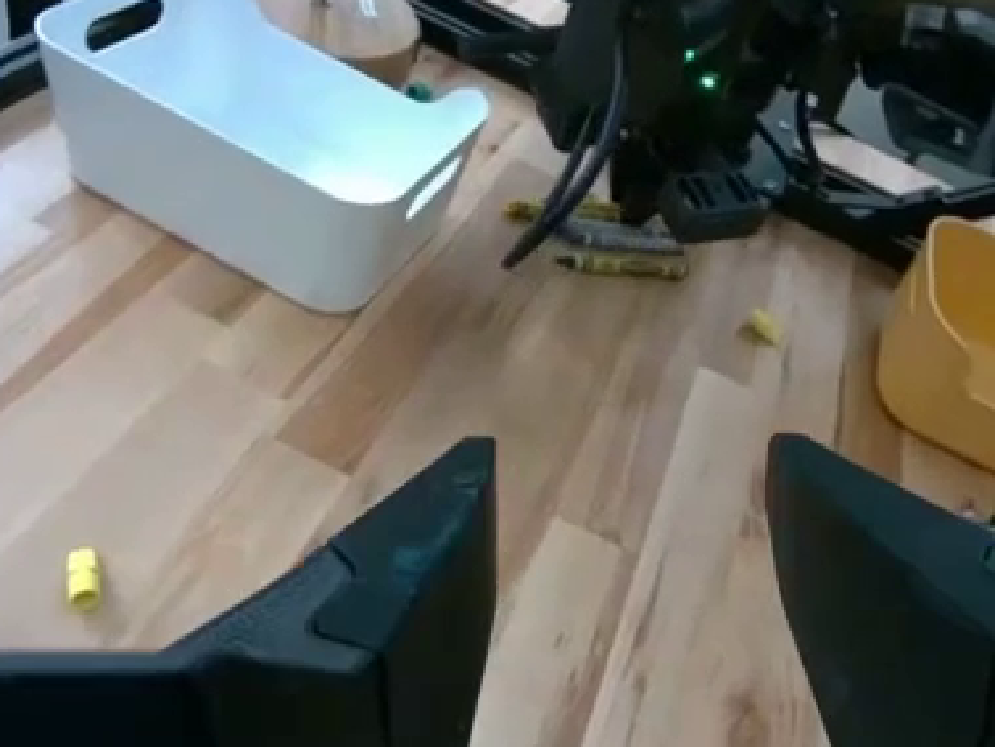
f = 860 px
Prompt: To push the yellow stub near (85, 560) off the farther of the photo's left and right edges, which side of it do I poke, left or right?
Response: Left.

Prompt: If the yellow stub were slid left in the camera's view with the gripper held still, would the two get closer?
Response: No.

